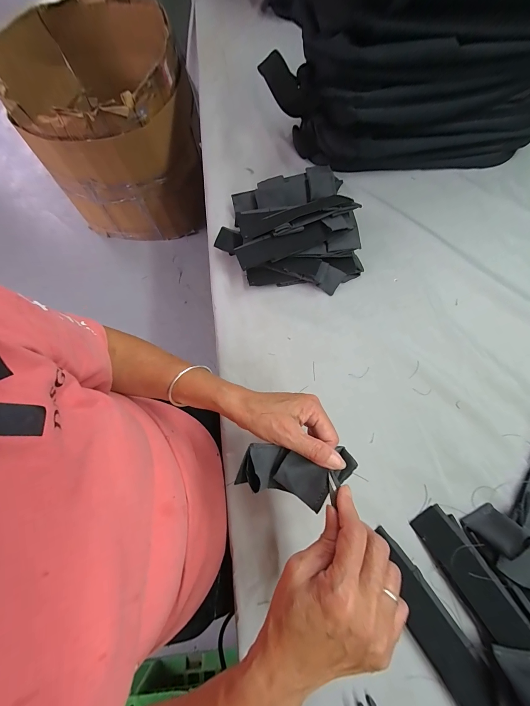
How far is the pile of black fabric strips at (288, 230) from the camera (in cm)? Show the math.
Edges: (213, 245), (361, 246)
Real size ≈ 26.5 cm
Size in the image = √((361 − 213)² + (246 − 245)²) = 148 px
Focal length ≈ 270 px
Distance = focal length × real size / size in the image = 270 × 26.5 / 148 = 48.3 cm
